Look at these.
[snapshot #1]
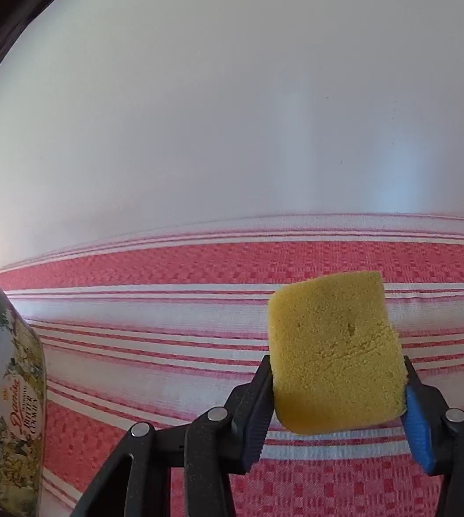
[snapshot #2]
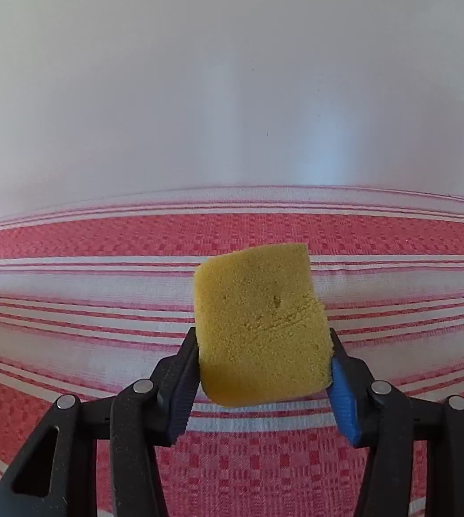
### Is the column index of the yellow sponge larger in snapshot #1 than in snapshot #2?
Yes

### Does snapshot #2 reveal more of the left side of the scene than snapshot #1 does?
No

